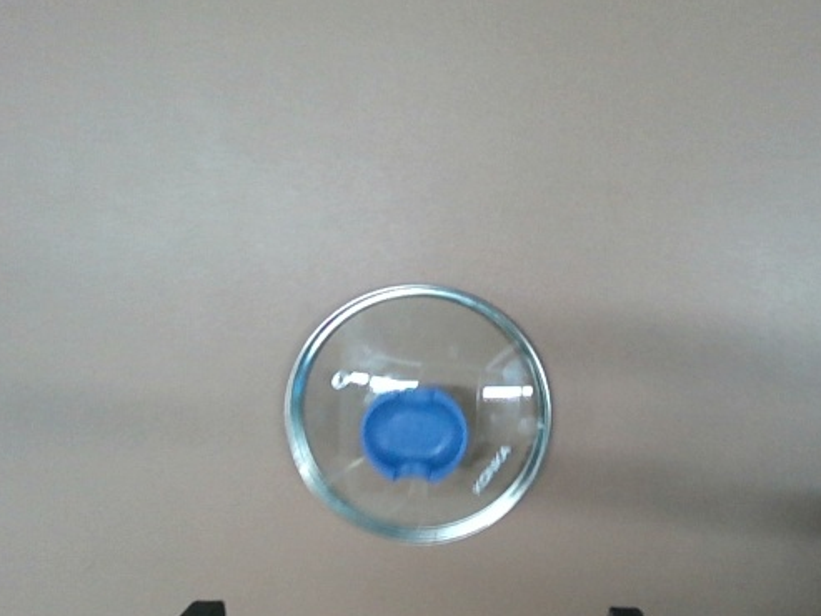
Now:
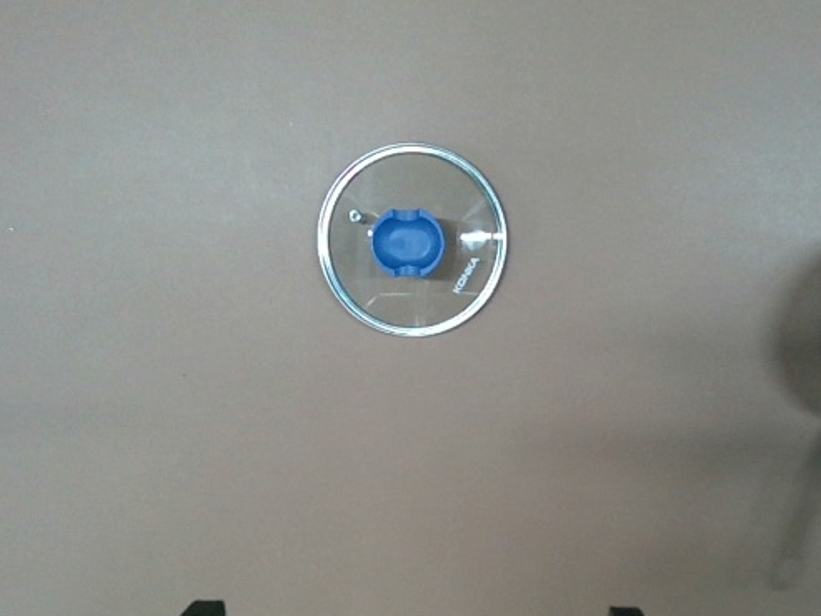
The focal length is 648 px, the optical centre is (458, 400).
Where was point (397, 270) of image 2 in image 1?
[398, 470]
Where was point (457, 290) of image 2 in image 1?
[480, 487]
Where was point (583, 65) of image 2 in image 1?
[666, 193]
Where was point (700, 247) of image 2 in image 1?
[808, 438]
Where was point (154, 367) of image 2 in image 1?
[50, 559]
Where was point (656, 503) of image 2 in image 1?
out of view
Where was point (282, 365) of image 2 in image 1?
[229, 565]
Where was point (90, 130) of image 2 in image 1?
out of view
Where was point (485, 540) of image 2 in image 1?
out of view
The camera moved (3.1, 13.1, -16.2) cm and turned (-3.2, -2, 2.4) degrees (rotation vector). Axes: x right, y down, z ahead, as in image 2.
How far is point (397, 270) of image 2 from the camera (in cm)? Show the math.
Match in image 1: (398, 470)
Lens distortion: small
Corrected for the turn = (398, 470) rotated by (3.2, 2, -2.4) degrees = (423, 435)
Disparity in y = 435 - 270 = 165 px
Pixels from centre = 435 - 400 = 35 px
Depth = (focal length × move down - pixels from centre × move ahead) / disparity = (648 × 13.1 - 35 × (-16.2)) / 165 = (8488.8 - (-567)) / 165 = 9055.8 / 165 = 54.9 cm
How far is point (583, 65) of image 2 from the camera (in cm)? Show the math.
Match in image 1: (666, 193)
Lens distortion: small
Corrected for the turn = (666, 193) rotated by (3.2, 2, -2.4) degrees = (686, 140)
Disparity in x = 686 - 583 = 103 px
Pixels from centre = 686 - 458 = 228 px
Depth = (focal length × move right - pixels from centre × move ahead) / disparity = (648 × 3.1 - 228 × (-16.2)) / 103 = (2008.8 - (-3693.6)) / 103 = 5702.4 / 103 = 55.4 cm
